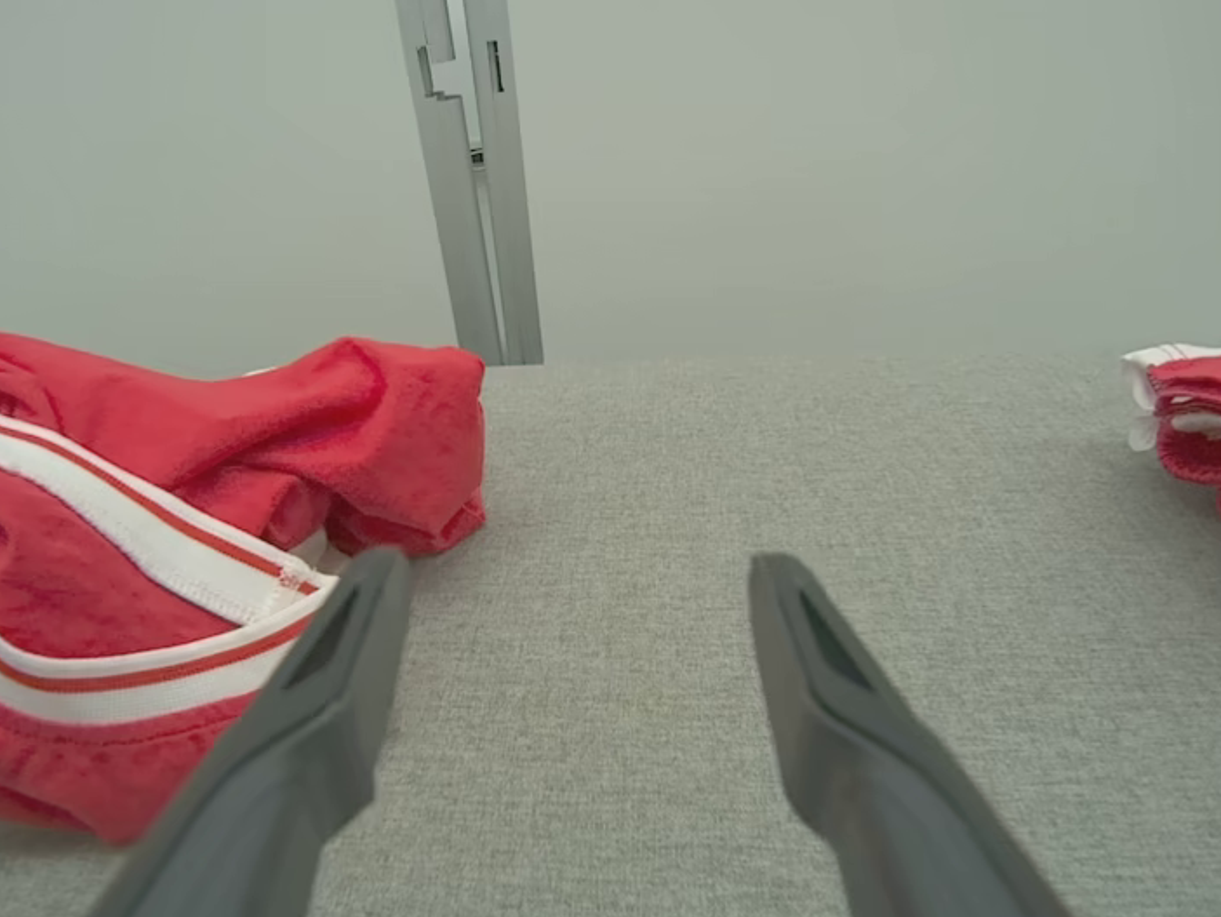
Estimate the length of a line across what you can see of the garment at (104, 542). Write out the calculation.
Real span ≈ 12.7 cm
Opposite edges: (99, 835), (108, 360)
Apparent span = √((108 - 99)² + (835 - 360)²) = 475 px
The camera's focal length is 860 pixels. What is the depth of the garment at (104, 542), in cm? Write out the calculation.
Distance from the camera = focal length × real span / apparent span = 860 × 12.7 / 475 = 23.0 cm
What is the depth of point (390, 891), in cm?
20.3
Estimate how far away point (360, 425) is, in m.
0.25
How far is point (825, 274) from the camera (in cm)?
70.8
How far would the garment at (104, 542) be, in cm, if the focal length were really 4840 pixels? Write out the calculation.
Distance from the camera = focal length × real span / apparent span = 4840 × 12.7 / 475 = 129.4 cm
